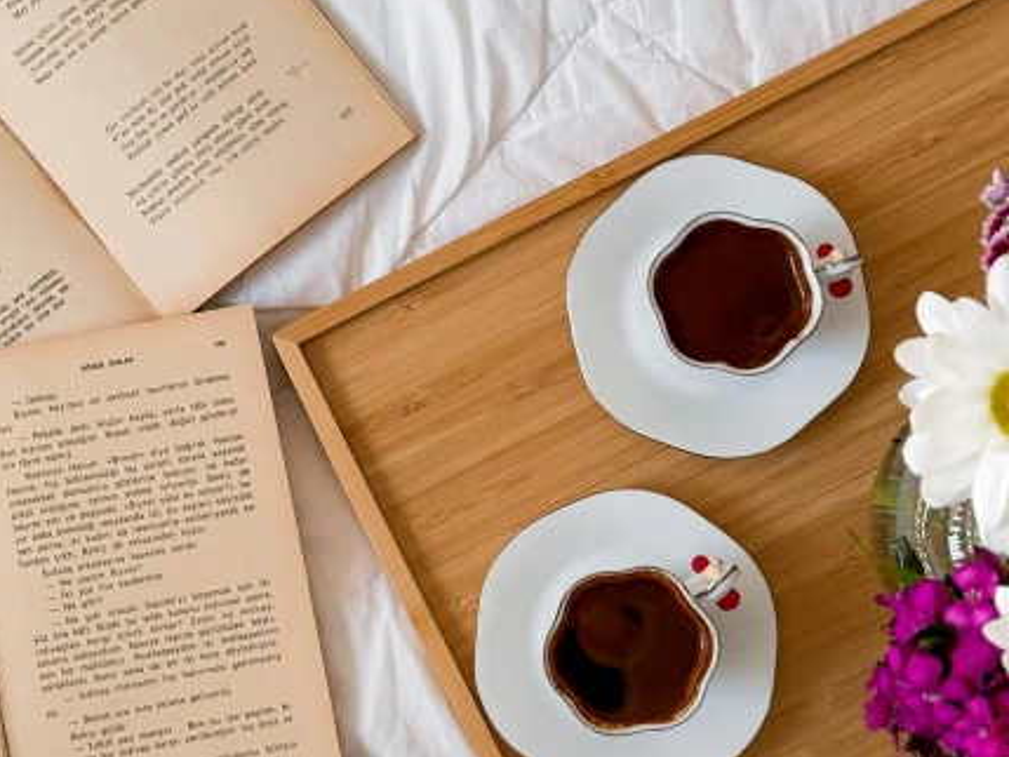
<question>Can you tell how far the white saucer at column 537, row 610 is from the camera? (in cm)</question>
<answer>99.5</answer>
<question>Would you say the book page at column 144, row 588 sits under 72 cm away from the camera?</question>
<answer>no</answer>
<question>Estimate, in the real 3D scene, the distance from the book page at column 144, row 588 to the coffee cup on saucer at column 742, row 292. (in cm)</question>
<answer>25.4</answer>
